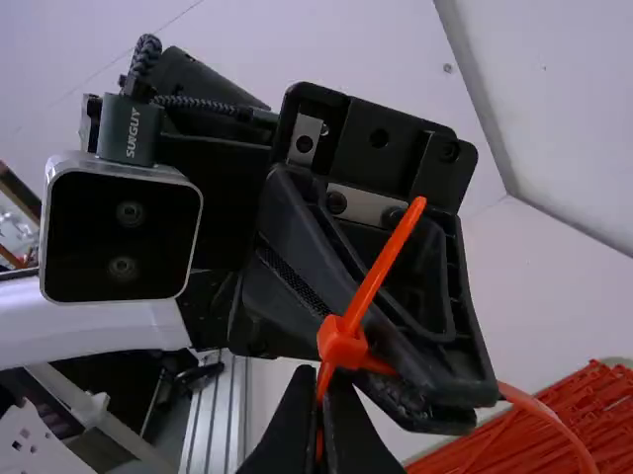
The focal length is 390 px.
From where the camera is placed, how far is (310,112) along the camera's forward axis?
129mm

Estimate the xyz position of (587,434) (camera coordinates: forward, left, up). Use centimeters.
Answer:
(40.9, -28.7, -20.5)

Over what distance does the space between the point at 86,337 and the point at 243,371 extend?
578 millimetres

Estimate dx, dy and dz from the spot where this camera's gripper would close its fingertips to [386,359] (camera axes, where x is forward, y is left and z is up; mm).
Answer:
(-21, -12, 12)

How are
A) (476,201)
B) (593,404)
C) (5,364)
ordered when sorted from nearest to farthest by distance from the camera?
1. (5,364)
2. (593,404)
3. (476,201)

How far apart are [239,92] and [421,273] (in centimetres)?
13.0

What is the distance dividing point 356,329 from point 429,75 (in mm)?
735

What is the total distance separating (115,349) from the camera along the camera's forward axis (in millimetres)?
245

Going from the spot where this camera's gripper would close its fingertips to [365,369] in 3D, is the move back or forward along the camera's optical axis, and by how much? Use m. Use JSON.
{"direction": "back", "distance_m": 0.020}

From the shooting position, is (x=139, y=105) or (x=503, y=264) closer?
(x=139, y=105)

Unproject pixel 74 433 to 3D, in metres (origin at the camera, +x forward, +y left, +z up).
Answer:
(0.747, 0.473, -0.373)

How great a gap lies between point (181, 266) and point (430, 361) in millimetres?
87

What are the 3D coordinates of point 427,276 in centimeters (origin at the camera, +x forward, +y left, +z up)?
(11.3, -3.2, -1.0)

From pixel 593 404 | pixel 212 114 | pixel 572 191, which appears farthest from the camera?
pixel 572 191

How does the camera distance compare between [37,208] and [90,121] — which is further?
[37,208]

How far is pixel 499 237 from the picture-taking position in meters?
0.741

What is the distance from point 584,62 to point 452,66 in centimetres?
26.4

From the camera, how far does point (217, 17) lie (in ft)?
2.008

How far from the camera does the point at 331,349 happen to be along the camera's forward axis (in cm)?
7.1

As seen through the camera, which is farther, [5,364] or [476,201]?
[476,201]

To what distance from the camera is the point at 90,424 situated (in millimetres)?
908

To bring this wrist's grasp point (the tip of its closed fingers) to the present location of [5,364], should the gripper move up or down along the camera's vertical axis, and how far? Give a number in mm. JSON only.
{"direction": "down", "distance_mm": 42}

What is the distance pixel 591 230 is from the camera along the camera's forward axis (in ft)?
2.129

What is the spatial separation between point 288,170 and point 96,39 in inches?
25.78

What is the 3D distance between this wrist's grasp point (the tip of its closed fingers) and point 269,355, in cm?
5.6

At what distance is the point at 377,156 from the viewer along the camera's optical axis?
131mm

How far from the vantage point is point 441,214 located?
130 mm
